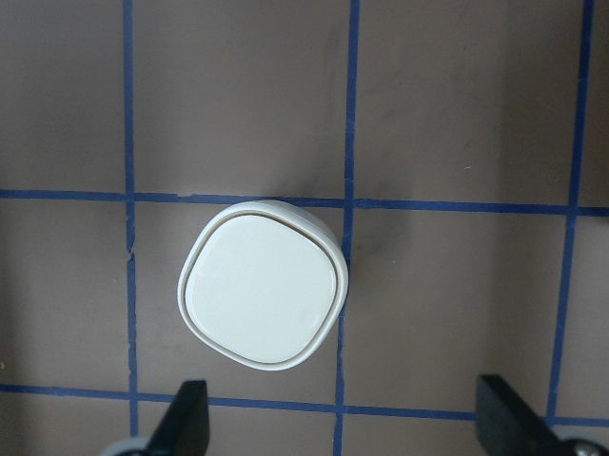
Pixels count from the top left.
camera distance point column 109, row 53 minus point column 311, row 287: 119 mm
depth at point column 396, row 236: 480 mm
point column 55, row 427 depth from viewpoint: 537 mm
point column 184, row 336 range from camera: 510 mm
point column 184, row 336 distance from point column 311, row 287: 231 mm
